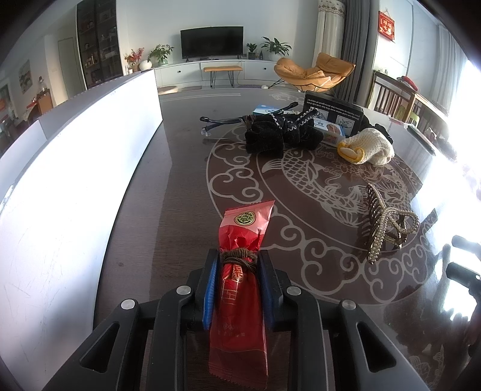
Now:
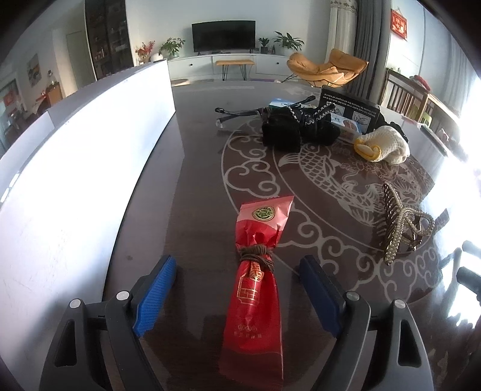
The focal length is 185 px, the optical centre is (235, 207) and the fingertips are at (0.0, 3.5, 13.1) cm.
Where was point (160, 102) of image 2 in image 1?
[147, 112]
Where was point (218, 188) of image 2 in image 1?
[203, 195]
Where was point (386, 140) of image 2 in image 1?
[370, 142]
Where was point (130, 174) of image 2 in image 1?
[119, 182]
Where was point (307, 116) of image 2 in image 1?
[290, 123]
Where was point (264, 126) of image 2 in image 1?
[247, 133]
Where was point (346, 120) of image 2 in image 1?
[330, 124]
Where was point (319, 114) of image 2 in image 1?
[301, 120]
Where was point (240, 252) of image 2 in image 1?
[223, 256]
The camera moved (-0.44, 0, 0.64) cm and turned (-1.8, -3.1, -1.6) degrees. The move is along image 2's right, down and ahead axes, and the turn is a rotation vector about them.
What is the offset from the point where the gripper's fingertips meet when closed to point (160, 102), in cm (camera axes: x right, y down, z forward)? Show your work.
Same point in image 1: (147, 112)
Lens distortion: too large to triangulate
Depth by eye: about 20.6 cm
Right of the camera: about -10.2 cm
Down from the camera: about -14.3 cm
From the fingertips = (right, down, depth) - fingertips = (-10.2, -14.3, 20.6) - (0.0, 3.5, 13.1) = (-10.2, -17.8, 7.5) cm
Between the fingers? no
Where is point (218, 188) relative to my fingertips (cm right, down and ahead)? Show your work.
Same point in image 1: (203, 195)
Lens distortion: small
Without the rotation = (203, 195) rotated by (1.8, 3.1, 1.6) degrees = (214, 189)
Disparity in x = 214 - 218 = -4 px, too small to triangulate
Depth by eye: about 16.1 cm
Right of the camera = (x - centre x) * depth / focal length = (218 - 235) * 16.1 / 185 = -1.5 cm
Down from the camera = (y - centre y) * depth / focal length = (188 - 207) * 16.1 / 185 = -1.7 cm
From the fingertips = (right, down, depth) - fingertips = (-1.5, -1.7, 16.1) - (0.0, 3.5, 13.1) = (-1.5, -5.2, 3.0) cm
Between the fingers? no
